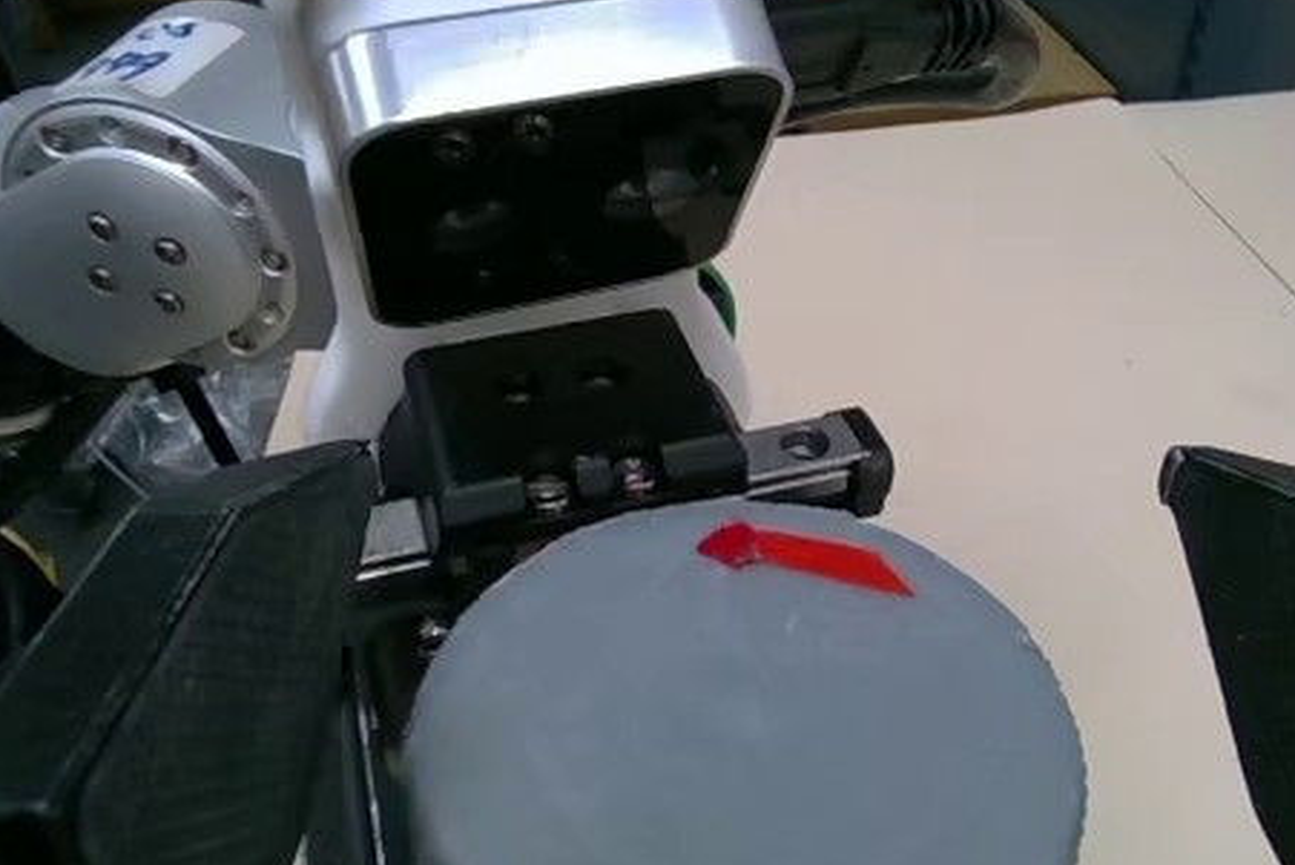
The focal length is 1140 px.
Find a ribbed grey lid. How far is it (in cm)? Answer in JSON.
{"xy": [750, 820], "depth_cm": 7.1}
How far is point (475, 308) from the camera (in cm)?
12.9
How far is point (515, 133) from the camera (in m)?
0.102
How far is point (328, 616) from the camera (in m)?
0.083
